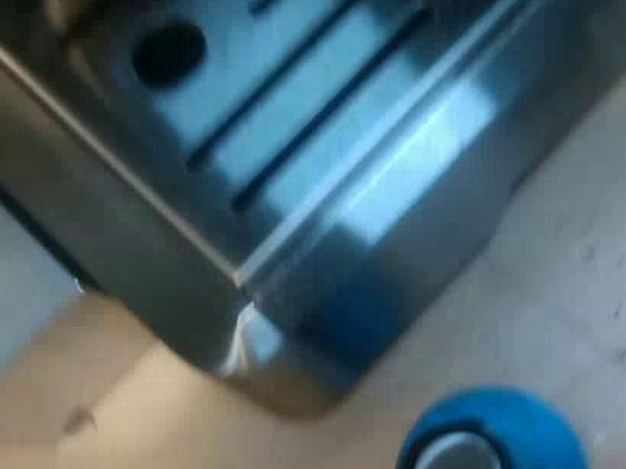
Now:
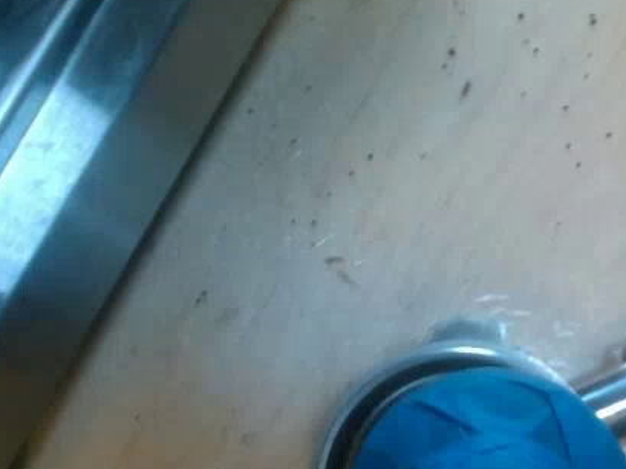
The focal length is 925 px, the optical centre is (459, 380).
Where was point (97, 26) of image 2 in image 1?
out of view
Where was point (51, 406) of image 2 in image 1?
[566, 133]
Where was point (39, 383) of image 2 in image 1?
[584, 91]
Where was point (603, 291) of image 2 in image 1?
out of view
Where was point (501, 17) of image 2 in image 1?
out of view
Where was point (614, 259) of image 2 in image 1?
out of view
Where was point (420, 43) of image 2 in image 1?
out of view
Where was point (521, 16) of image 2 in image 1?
out of view
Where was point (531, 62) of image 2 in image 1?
out of view
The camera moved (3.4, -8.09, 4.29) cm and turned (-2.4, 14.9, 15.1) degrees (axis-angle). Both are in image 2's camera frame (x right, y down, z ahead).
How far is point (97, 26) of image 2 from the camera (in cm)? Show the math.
Same point in image 1: out of view, so can't triangulate
Estimated depth ≈ 16.4 cm
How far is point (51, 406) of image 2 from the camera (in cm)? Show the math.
Same point in image 1: (566, 133)
Lens distortion: small
Corrected for the turn = (566, 133) rotated by (2.4, -14.9, -15.1) degrees = (251, 100)
Shift in y = 100 - 406 = -306 px
Pixels from centre = 100 - 380 = -280 px
Depth = (focal length × move down - pixels from centre × move ahead) / shift = (925 × (-8.09) - (-280) × 4.29) / (-306) = (-7483.25 - (-1201.2)) / (-306) = -6282.05 / (-306) = 20.5 cm
